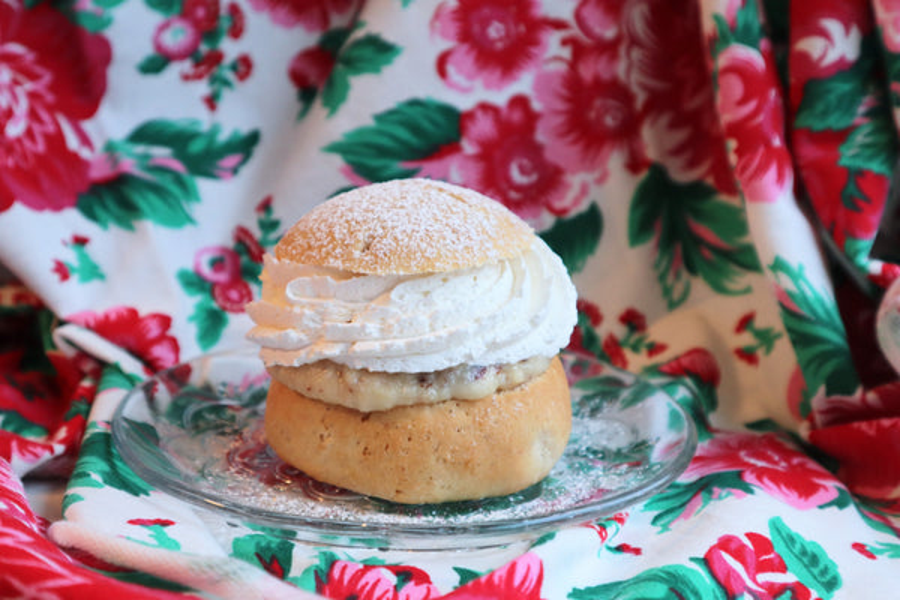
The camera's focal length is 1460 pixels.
Width across the cream bun seen at (x=416, y=344), please.
1: 9.3 cm
2: 4.6 cm
3: 38.4 cm
4: 18.9 cm
1
how far the bun bottom half seen at (x=428, y=443) from the piped cream swirl seen at (x=416, y=315)
1: 16.7 cm
2: 7.7 cm
3: 1.6 cm
4: 3.6 cm
4
How long is the glass plate seen at (x=270, y=494) in actual size?
1: 25.3 cm
2: 16.3 cm
2
How far away does the cream bun seen at (x=416, y=344) sit from the point where this was shot?
1: 57.6 cm
2: 39.6 cm
2
how far is it the cream bun seen at (x=416, y=344) to the bun top lid seen at (x=407, y=230)
1: 6.1 cm
2: 3.3 cm
2
please estimate depth for the piped cream swirl seen at (x=416, y=315)
1: 19.1 cm
2: 39.9 cm
2
